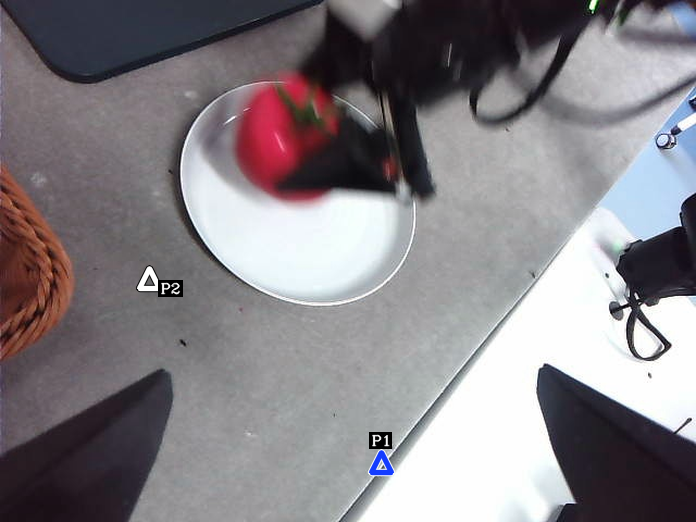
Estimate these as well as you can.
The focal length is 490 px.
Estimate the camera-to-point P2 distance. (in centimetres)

Roughly 32.3 cm.

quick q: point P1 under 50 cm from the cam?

Yes.

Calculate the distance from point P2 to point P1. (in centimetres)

Roughly 20.2 cm.

